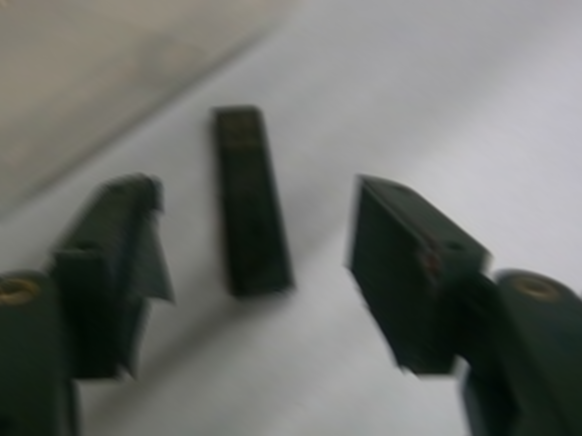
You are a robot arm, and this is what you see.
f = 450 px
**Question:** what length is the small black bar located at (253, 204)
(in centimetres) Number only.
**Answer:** 6.0

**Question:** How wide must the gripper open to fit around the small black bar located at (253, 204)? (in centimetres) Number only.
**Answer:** 1.8

